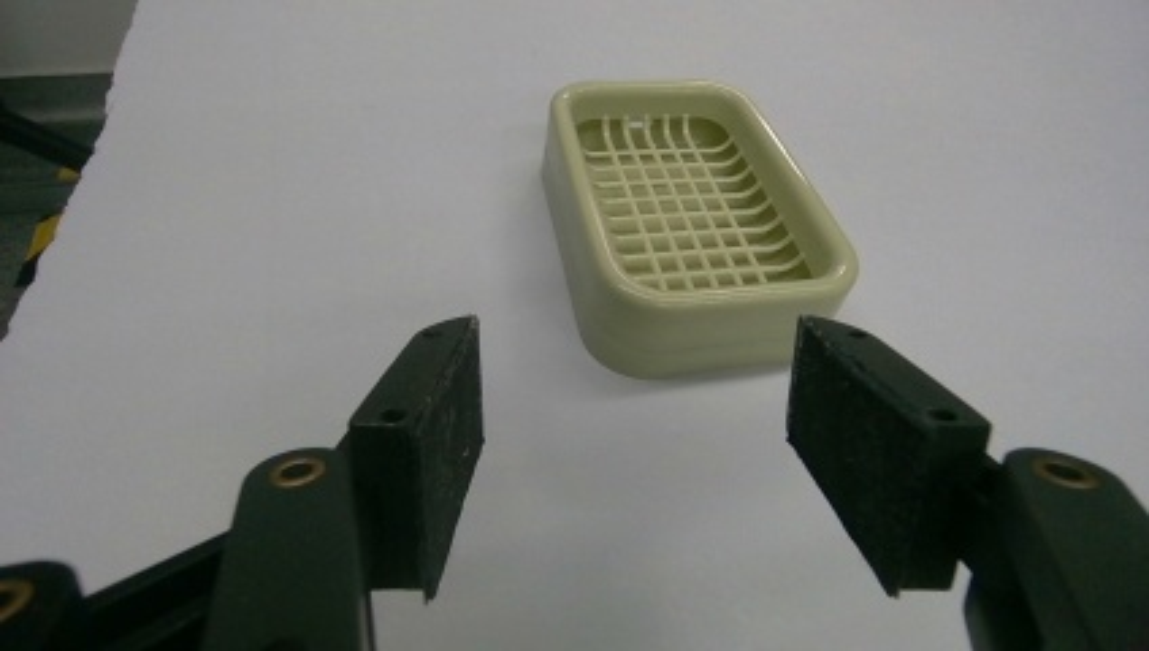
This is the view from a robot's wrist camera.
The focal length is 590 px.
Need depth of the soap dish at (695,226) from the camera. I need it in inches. Approx. 9 in.
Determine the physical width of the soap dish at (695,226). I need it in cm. Approx. 9 cm.
